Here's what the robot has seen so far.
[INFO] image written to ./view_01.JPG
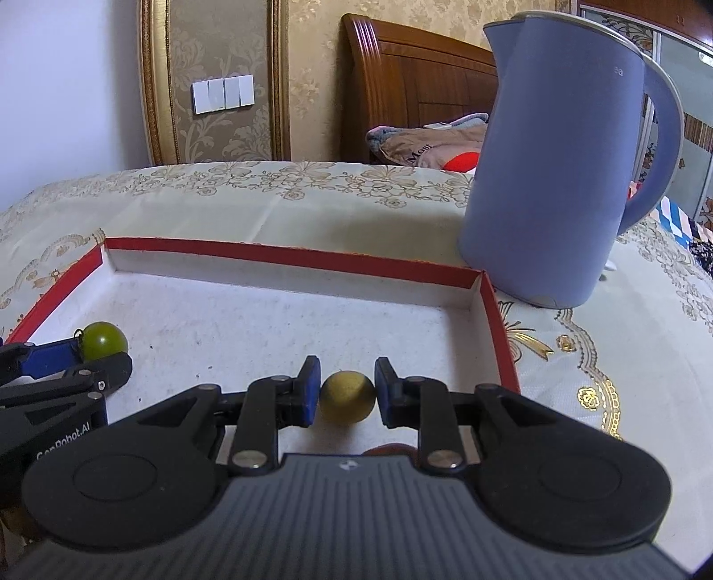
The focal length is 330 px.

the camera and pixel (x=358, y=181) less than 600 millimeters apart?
Yes
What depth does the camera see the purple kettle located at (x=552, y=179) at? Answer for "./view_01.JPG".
201 millimeters
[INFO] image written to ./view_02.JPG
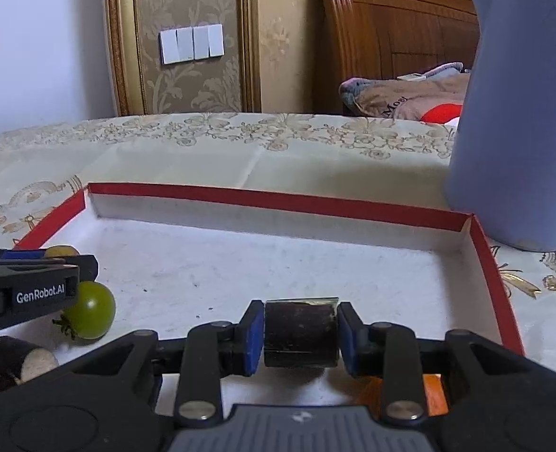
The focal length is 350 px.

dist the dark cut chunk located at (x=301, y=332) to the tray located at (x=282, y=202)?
136 millimeters
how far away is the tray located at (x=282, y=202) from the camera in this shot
253 millimeters
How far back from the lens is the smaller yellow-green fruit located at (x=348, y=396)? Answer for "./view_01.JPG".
126 millimeters
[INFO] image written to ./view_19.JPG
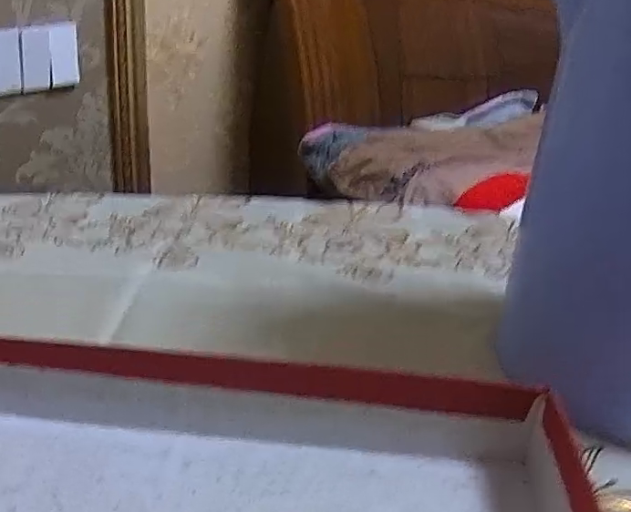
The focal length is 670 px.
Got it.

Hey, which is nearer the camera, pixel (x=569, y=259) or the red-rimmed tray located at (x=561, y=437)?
The red-rimmed tray located at (x=561, y=437)
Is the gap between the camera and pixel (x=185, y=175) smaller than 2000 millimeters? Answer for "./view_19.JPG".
Yes
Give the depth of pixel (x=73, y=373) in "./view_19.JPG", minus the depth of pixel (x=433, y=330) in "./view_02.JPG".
64 millimeters
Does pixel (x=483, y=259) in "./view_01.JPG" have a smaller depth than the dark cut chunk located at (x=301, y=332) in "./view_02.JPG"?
No
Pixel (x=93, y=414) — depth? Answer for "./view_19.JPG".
252 millimeters
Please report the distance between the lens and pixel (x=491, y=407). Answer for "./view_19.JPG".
243 millimeters
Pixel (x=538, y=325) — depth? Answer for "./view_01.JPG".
224 millimeters
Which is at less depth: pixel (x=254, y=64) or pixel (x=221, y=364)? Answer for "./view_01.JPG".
Pixel (x=221, y=364)
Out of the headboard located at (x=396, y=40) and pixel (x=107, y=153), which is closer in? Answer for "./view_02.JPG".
Pixel (x=107, y=153)
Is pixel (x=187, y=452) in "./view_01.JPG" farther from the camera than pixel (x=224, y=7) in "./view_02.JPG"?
No
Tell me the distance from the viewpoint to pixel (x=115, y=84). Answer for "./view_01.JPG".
609 millimeters
